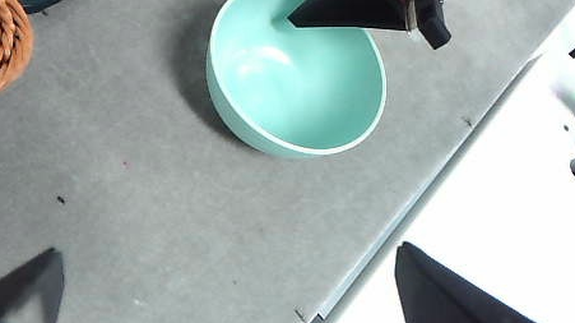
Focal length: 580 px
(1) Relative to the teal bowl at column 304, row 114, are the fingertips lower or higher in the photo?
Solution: Lower.
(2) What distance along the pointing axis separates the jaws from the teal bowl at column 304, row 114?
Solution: 27.2 cm.
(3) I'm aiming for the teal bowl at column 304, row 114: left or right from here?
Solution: Right.
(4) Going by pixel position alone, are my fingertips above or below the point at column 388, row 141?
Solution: Below.
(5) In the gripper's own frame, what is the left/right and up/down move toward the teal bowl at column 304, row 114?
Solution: Right 4.9 cm; down 6.4 cm.
